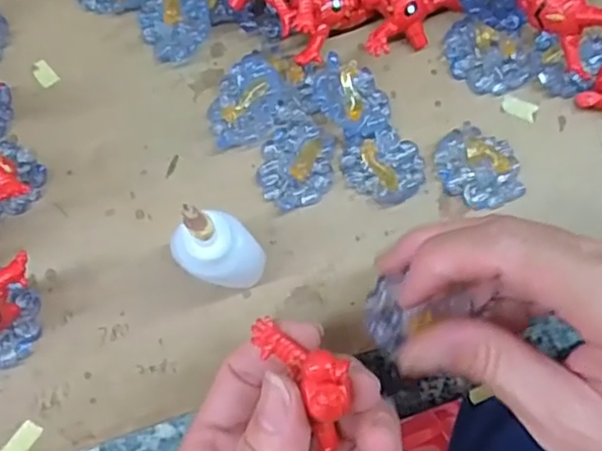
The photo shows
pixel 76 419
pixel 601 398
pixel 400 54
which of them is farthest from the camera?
pixel 400 54

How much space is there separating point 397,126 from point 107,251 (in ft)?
0.44

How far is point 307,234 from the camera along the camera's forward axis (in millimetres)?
271

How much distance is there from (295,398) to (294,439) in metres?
0.01

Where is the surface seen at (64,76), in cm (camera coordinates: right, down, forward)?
(-10.5, -6.6, 28.4)

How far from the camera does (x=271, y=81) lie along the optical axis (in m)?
0.27

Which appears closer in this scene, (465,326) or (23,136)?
(465,326)

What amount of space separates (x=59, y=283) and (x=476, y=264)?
172mm

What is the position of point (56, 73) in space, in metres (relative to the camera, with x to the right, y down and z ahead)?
(-0.108, -0.067, 0.284)

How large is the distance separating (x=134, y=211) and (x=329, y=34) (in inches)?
4.50

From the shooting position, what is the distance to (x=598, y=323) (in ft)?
0.56

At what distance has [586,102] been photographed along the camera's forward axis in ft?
0.90

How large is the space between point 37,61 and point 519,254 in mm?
223

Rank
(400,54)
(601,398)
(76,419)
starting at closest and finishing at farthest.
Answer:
(601,398), (76,419), (400,54)

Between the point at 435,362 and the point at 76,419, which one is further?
the point at 76,419

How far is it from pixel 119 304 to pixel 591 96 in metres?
0.22

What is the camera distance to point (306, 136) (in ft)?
0.89

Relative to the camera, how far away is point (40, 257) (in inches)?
10.48

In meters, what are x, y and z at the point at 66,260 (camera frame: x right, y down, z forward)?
(-0.098, 0.014, 0.267)

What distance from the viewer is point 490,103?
28.1 cm

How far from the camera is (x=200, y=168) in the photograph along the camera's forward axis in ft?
0.90

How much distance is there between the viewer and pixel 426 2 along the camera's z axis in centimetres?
27.8
